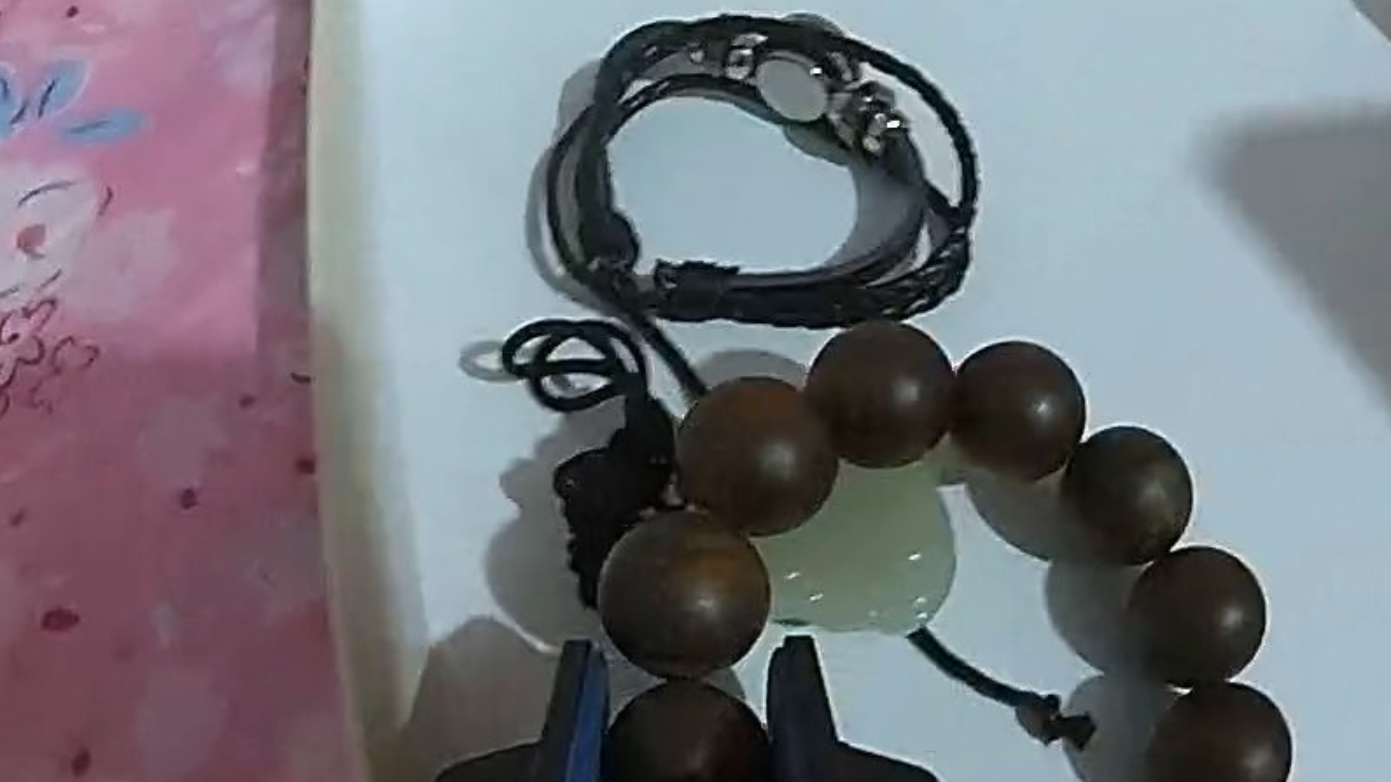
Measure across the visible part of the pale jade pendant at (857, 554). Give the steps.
Actual size: about 2.3 cm
Opposite edges: (850, 465), (865, 634)
Size in the image = sqrt((865 - 850)^2 + (634 - 465)^2) = 170 px
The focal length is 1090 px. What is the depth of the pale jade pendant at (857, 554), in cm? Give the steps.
Depth = focal length * actual size / size in the image = 1090 * 2.3 / 170 = 14.7 cm
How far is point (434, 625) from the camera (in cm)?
14.8
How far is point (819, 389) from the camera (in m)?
0.14
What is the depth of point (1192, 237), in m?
0.18
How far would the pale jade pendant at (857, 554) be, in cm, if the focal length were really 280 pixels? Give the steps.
Depth = focal length * actual size / size in the image = 280 * 2.3 / 170 = 3.8 cm
